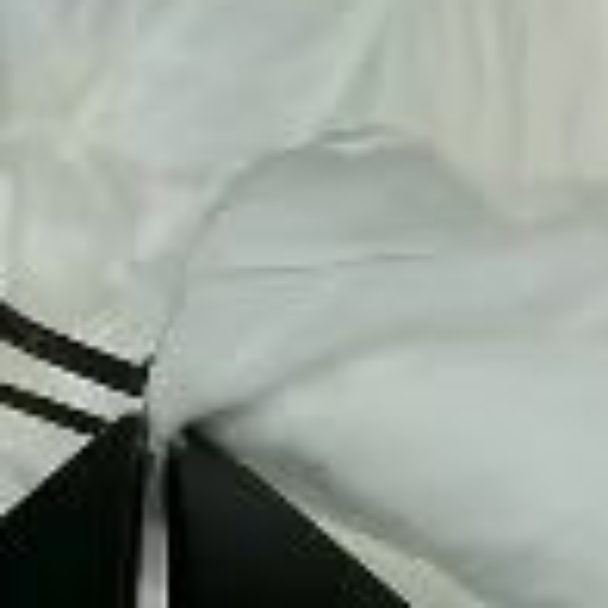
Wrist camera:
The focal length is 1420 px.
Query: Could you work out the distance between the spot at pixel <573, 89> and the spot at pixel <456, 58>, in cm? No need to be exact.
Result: 4cm
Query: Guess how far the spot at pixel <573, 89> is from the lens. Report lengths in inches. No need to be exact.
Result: 17in
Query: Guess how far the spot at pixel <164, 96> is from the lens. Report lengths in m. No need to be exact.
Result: 0.46m
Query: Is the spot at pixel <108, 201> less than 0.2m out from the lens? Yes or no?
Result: no
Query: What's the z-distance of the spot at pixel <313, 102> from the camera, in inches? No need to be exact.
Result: 18in
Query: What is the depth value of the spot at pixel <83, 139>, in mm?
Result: 470mm
